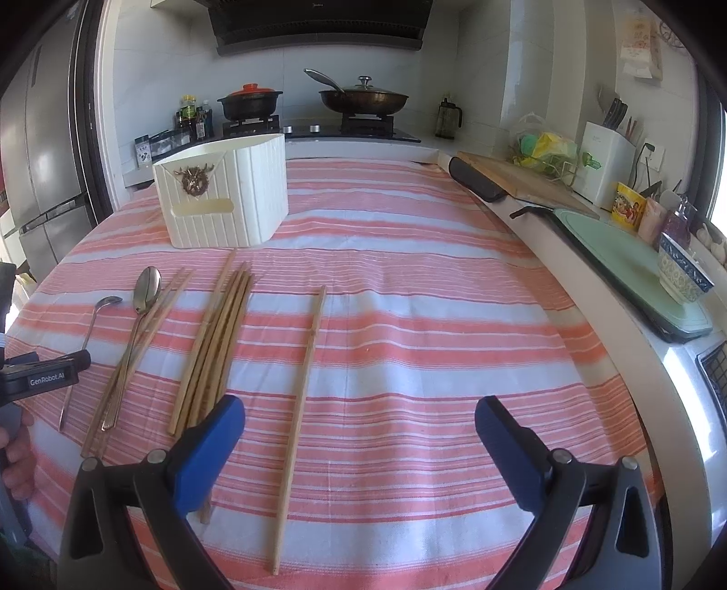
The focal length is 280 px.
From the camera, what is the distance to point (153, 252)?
12.25 inches

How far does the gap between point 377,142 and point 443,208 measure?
37.5cm

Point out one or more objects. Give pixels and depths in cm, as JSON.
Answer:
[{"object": "single chopstick", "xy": [296, 418], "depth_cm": 16.6}]

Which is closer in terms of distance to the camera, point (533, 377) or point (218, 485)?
point (218, 485)

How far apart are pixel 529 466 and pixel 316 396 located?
143 mm

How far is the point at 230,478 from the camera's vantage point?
0.13 m

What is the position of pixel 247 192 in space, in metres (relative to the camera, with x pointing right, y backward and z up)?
(-0.124, -0.273, 0.135)

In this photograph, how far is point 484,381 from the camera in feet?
0.64

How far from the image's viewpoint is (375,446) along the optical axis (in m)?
0.16

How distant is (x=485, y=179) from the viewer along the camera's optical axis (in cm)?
44.3

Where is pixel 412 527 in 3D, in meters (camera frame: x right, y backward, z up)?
(0.029, -0.117, -0.115)

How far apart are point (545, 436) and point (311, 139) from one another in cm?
83.8

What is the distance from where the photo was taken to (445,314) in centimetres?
24.6

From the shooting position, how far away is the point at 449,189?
534 millimetres

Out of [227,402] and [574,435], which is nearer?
[227,402]

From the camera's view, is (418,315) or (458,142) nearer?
(418,315)

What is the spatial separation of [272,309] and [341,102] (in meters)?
0.85

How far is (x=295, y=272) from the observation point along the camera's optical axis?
0.932ft
